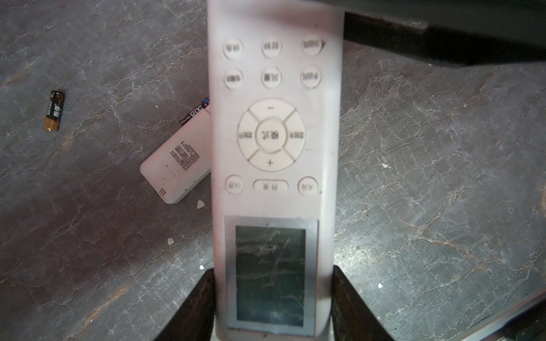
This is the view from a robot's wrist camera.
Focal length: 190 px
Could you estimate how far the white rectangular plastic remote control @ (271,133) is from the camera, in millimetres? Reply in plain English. Along the camera's viewing axis, the white rectangular plastic remote control @ (271,133) is 74 mm out.
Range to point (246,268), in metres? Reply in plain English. In this image, the depth of point (246,268) is roughly 0.081 m.
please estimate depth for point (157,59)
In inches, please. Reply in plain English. Point (157,59) appears at a camera distance of 9.3 in.
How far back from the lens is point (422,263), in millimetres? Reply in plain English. Point (422,263) appears at a camera distance of 216 mm.
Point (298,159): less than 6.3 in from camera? Yes
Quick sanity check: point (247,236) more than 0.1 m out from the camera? No
